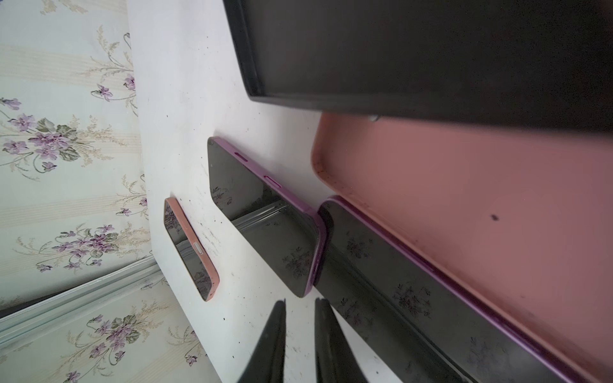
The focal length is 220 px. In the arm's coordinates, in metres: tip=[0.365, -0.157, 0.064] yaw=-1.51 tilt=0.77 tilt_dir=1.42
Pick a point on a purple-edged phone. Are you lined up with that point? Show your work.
Purple-edged phone: pixel (265, 215)
Going straight down, the gripper lands at: (352, 264)
Offset right in the image ≈ -0.075 m
Offset up in the image ≈ 0.007 m
Image right, in the arm's axes = (cos(yaw), sin(yaw)) = (cos(-1.51), sin(-1.51)) = (0.061, -0.998)
Image up, in the arm's axes = (-sin(yaw), cos(yaw)) = (0.998, 0.061)
Move = offset right * image right + offset up * image up = -0.075 * (0.061, -0.998) + 0.007 * (0.998, 0.061) = (0.002, 0.075) m
Target = tip + move = (0.365, -0.157) + (0.002, 0.075) = (0.367, -0.082) m
Length of the move = sqrt(0.002^2 + 0.075^2) = 0.075 m
Lined up (within 0.02 m)? 0.075 >= 0.02, so no
